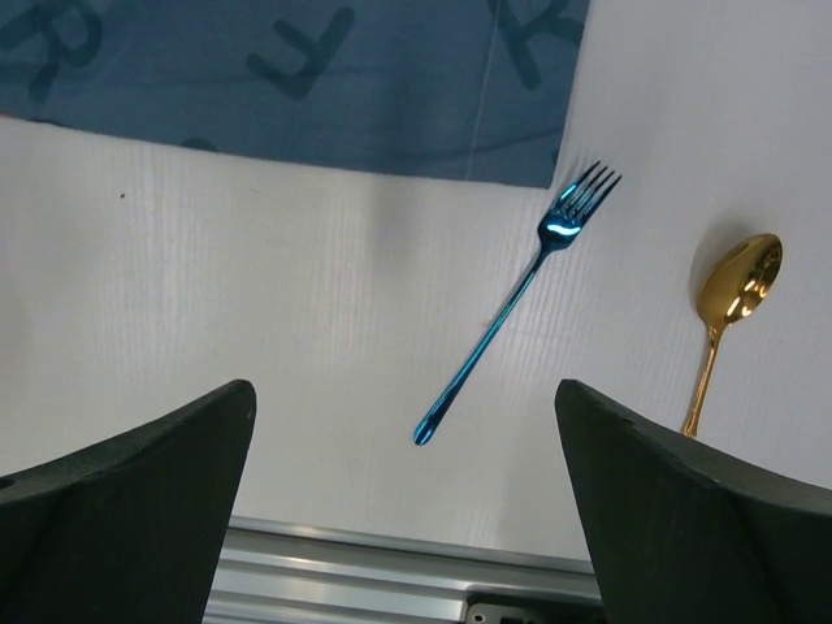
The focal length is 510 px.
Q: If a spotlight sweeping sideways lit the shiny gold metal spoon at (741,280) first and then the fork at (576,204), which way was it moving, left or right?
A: left
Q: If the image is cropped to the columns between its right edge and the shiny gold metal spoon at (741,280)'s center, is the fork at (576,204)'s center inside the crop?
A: no
